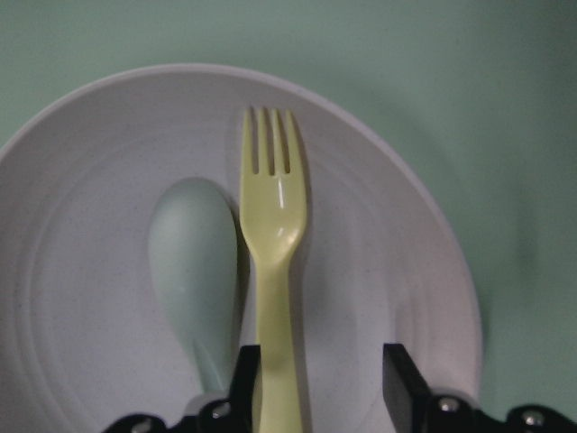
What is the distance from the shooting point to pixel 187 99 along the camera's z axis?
0.149 metres

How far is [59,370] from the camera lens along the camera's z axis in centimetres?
17.9

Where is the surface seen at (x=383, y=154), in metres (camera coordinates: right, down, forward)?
(0.030, -0.020, 0.133)

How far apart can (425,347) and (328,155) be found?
0.079 meters

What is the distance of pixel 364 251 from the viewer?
0.520 ft

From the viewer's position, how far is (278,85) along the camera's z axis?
136 millimetres

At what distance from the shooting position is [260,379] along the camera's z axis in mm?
148

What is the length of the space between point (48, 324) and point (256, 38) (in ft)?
0.480

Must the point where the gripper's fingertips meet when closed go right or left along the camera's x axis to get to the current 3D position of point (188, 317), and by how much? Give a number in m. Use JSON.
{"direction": "left", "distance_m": 0.050}

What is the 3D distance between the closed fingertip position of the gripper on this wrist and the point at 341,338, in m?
0.014

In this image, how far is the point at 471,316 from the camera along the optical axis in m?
0.139

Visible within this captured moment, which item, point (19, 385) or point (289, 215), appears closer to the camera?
point (289, 215)

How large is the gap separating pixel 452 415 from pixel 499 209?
8.4 centimetres

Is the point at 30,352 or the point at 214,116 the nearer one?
the point at 214,116

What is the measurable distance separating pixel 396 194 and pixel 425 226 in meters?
0.014

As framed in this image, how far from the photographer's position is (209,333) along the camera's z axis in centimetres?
15.9

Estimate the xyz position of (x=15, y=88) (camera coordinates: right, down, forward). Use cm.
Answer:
(-11.7, -5.5, 17.8)

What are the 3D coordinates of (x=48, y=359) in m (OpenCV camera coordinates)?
(-0.103, 0.060, 0.178)

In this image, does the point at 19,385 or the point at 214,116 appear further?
the point at 19,385

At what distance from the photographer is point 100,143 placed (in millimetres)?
158

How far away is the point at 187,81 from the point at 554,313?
6.32 inches

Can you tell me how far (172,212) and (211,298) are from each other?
1.39 inches

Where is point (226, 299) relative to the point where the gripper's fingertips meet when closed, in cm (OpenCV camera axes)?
(-3.7, -2.6, 0.1)

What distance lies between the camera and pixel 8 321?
17.2 cm

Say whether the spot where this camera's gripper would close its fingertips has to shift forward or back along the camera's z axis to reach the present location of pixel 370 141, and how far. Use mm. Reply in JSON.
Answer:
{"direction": "back", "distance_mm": 27}
